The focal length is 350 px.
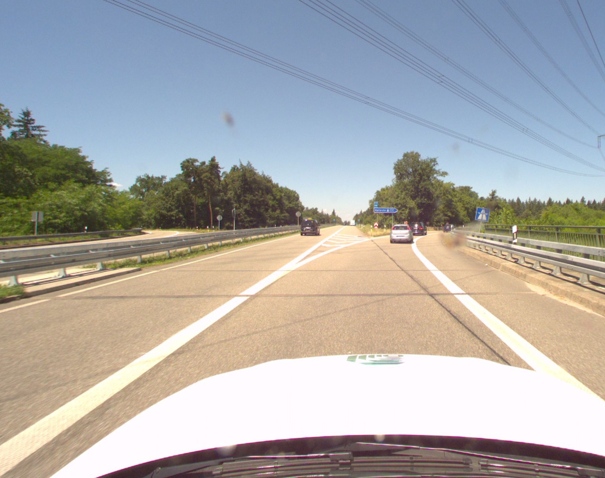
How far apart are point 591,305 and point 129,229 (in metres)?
70.6

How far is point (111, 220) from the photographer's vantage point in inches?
2128

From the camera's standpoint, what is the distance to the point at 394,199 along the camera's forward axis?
63.6 meters

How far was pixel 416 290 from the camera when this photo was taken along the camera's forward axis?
7549mm

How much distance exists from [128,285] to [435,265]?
9.19 m

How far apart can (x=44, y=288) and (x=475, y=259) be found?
13686mm

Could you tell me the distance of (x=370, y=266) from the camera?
40.1 ft

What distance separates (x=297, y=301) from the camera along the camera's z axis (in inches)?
277

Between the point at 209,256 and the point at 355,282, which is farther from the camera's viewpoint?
the point at 209,256

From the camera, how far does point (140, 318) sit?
6303 millimetres

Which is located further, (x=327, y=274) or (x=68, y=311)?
(x=327, y=274)

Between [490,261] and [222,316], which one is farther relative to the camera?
[490,261]

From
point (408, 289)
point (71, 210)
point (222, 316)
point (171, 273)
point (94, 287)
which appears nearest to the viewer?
point (222, 316)

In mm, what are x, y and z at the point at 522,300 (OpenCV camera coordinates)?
(4309, 1195, 6194)

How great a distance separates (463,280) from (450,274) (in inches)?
44.8

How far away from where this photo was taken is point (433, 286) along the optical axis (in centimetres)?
806

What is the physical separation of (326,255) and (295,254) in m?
1.85

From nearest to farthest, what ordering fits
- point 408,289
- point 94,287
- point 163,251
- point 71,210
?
point 408,289 → point 94,287 → point 163,251 → point 71,210

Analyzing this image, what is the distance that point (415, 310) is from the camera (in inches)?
232

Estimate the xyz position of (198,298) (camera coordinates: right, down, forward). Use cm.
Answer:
(-198, 118, 774)

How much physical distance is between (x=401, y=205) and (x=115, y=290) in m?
60.0

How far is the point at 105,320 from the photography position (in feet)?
20.8

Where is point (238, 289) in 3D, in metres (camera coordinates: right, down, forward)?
(-1.36, 1.14, 8.64)
